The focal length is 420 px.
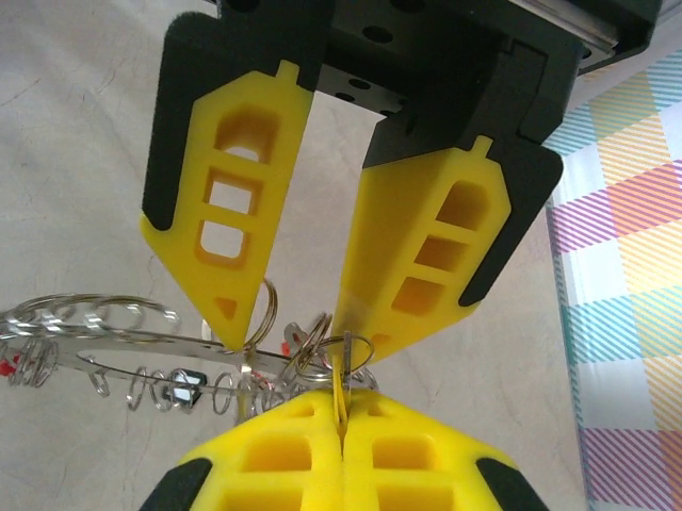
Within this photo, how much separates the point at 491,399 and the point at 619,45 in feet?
1.48

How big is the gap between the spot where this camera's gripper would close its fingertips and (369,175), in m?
0.07

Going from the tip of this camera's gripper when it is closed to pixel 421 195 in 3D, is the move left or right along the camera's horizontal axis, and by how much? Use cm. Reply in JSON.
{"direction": "right", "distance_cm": 1.7}

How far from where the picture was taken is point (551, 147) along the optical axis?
74.6 cm

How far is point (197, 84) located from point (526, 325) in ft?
1.86

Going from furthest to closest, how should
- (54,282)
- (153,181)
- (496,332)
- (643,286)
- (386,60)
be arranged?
(643,286) → (496,332) → (54,282) → (386,60) → (153,181)

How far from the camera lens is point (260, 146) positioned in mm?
86

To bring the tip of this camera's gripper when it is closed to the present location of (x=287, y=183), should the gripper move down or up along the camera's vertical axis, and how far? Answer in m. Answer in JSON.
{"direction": "up", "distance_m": 0.050}

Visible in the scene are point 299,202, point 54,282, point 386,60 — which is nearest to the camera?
point 386,60

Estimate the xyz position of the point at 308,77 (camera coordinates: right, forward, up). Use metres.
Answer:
(-0.005, 0.076, 0.033)

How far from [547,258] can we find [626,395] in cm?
21.0

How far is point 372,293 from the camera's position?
10.1 centimetres

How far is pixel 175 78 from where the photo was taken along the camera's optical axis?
0.232 ft

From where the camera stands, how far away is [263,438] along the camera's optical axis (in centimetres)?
7.1

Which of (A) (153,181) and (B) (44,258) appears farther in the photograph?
(B) (44,258)

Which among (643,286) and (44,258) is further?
(643,286)

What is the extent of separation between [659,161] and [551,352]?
31.7 centimetres

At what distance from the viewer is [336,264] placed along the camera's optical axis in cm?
40.8

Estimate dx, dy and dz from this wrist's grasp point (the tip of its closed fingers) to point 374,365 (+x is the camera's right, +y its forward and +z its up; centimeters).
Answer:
(3.5, 30.4, -6.8)

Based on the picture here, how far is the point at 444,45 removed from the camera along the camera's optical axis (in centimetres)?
8.4

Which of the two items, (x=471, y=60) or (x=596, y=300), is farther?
(x=596, y=300)

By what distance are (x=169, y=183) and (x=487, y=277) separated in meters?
0.07

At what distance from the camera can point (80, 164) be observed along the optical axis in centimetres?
30.5

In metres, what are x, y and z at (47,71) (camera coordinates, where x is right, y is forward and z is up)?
(-0.217, 0.311, 0.139)

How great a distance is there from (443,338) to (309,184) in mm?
221

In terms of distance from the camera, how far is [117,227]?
0.31 m

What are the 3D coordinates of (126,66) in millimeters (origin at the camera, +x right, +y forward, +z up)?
(-175, 347, 160)
